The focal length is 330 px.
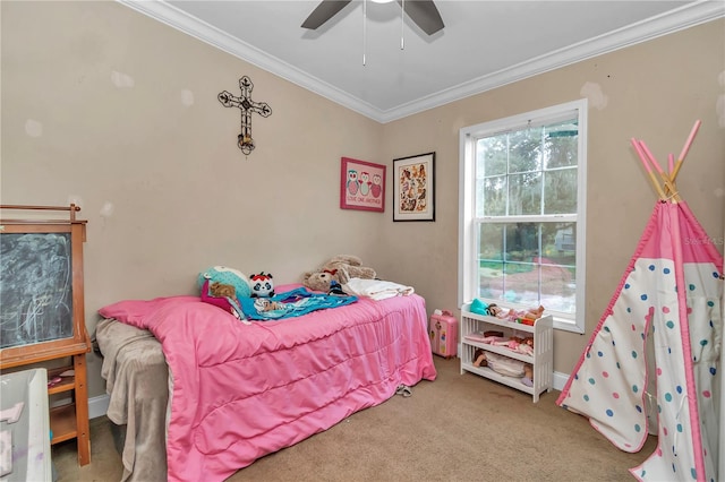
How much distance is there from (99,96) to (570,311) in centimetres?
352

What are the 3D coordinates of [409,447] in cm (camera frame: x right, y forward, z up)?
(26, 180, -114)

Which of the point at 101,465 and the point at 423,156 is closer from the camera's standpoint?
the point at 101,465

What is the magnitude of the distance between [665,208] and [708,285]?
17.1 inches

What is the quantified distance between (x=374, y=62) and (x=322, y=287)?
1.92 meters

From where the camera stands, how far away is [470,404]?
2.26 meters

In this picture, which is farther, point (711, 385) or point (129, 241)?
point (129, 241)

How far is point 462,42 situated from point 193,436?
2.90 meters

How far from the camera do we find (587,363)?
6.80 feet

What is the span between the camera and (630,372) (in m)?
1.88

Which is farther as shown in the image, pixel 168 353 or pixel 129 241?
pixel 129 241

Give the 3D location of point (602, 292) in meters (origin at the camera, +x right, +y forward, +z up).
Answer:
(1.69, 2.31, -0.36)

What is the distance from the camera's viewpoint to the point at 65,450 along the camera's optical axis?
5.56 feet

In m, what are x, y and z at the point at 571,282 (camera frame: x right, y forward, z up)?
(1.60, 2.51, -0.32)

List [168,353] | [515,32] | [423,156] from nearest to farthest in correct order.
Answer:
[168,353] < [515,32] < [423,156]

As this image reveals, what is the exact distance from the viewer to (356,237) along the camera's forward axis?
3520mm

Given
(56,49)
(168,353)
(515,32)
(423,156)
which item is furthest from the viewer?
(423,156)

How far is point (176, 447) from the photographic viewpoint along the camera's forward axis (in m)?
1.42

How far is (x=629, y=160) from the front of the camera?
7.18 feet

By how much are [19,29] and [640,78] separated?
12.0 feet

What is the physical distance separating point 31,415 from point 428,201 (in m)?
3.02

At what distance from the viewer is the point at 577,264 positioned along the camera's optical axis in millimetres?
2414

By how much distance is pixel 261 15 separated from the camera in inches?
84.4
